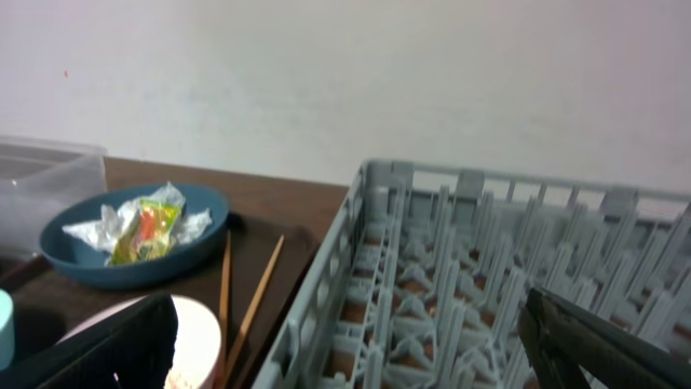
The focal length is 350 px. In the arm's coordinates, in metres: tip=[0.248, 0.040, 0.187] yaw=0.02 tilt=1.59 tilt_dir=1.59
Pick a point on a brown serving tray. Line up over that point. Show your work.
Brown serving tray: at (56, 303)
Where the gripper would land: below the picture
Gap right in the picture ≈ -0.290 m
Gap up in the picture ≈ 0.206 m
Picture right, in the arm's axes = (cos(yaw), sin(yaw)) = (cos(0.02), sin(0.02)) = (1.000, 0.020)
Picture up, in the arm's axes = (-sin(yaw), cos(yaw)) = (-0.020, 1.000)
Move = gap right × picture right + gap up × picture up = -0.290 × (1.000, 0.020) + 0.206 × (-0.020, 1.000) = (-0.294, 0.200) m
Goal = tip + move = (0.248, 0.040) + (-0.294, 0.200) = (-0.046, 0.240) m
Length of the move = √((-0.294)² + 0.200²) = 0.356 m
Lined up before moving (within 0.02 m)? 0.356 ≥ 0.02, so no
